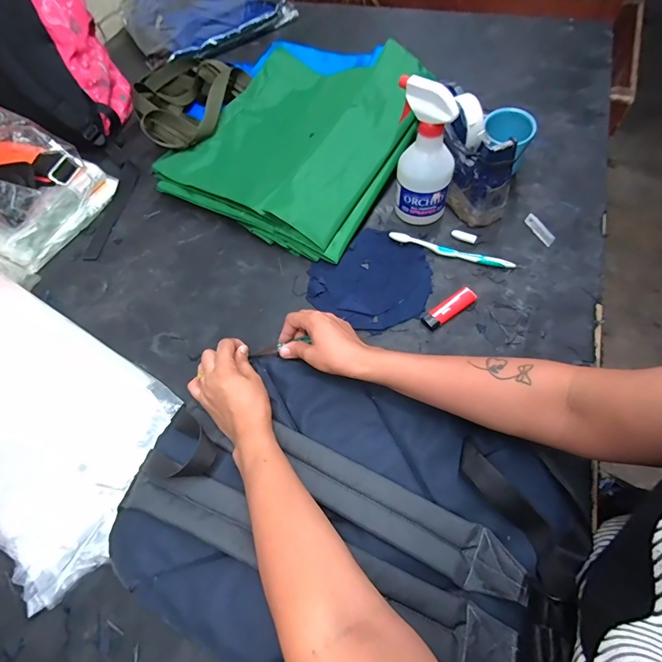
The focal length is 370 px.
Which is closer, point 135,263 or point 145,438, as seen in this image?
point 145,438

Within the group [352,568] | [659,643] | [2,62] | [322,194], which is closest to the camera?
[659,643]

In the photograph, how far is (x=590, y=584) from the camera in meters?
0.282

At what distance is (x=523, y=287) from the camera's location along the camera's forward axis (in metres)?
0.509

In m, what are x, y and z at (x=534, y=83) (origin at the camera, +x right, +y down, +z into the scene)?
(0.404, -0.491, 0.732)

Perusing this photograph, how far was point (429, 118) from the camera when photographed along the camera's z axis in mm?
459

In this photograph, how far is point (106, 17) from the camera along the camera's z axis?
39.03 inches

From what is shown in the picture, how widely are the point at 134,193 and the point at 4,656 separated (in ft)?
2.145

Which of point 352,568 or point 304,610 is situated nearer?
point 304,610

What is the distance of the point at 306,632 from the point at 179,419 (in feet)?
0.933

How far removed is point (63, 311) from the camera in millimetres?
555

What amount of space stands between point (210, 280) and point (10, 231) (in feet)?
1.038

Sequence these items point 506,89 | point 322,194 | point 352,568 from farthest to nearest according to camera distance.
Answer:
point 506,89 → point 322,194 → point 352,568

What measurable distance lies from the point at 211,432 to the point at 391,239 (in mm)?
369

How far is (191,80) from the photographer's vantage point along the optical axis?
0.757m

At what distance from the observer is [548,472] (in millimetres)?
377

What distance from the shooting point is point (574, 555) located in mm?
343

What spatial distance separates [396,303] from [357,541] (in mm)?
292

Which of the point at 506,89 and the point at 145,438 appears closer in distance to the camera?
the point at 145,438

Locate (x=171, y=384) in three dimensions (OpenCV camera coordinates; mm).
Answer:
(-208, 69, 481)

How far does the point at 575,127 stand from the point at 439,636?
30.85 inches

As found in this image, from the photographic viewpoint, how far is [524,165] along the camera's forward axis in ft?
2.023

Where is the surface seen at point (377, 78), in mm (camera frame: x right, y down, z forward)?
(80, -429, 624)
